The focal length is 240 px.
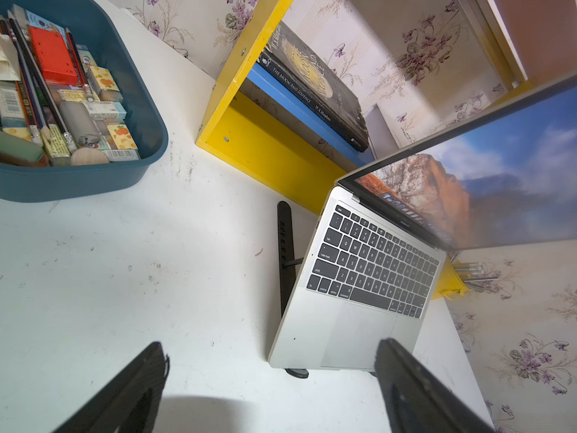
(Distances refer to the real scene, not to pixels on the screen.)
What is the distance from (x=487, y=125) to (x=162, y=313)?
1.094 ft

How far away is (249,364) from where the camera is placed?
274mm

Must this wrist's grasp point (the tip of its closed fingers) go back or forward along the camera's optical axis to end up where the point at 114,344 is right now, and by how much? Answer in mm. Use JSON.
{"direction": "forward", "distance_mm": 107}

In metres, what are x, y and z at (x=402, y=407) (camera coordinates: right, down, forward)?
(0.037, 0.059, 0.083)

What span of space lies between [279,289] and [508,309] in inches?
29.77

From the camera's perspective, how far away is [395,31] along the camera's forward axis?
1.612ft

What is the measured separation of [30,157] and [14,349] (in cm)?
13.9

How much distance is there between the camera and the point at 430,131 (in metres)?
0.66

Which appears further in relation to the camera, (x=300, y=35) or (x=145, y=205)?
(x=300, y=35)

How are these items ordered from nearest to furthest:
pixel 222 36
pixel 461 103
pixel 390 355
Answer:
pixel 390 355, pixel 222 36, pixel 461 103

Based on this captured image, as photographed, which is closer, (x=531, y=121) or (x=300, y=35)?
(x=531, y=121)

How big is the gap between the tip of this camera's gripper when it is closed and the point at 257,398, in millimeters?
218

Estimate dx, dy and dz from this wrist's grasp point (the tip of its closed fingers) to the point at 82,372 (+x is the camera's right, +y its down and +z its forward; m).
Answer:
(-0.157, 0.066, 0.086)

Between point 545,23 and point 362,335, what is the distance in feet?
1.47

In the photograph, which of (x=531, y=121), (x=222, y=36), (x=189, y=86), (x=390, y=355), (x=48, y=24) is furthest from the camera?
(x=222, y=36)

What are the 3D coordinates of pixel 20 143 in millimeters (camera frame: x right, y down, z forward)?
(-223, -57, 187)

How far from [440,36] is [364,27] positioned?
158mm

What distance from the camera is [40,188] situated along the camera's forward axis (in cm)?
18.8

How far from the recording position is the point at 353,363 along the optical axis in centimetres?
34.6

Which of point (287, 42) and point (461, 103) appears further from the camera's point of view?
point (461, 103)

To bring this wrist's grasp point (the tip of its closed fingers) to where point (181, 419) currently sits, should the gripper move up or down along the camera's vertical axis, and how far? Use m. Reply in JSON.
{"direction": "down", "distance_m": 0.119}

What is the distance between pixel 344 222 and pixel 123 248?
0.808 ft

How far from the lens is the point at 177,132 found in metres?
0.36

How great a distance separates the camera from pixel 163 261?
261mm

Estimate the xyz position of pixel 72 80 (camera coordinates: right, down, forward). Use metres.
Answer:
(-0.243, -0.143, 0.255)

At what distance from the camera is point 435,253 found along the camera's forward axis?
43.7 cm

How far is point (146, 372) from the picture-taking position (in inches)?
3.09
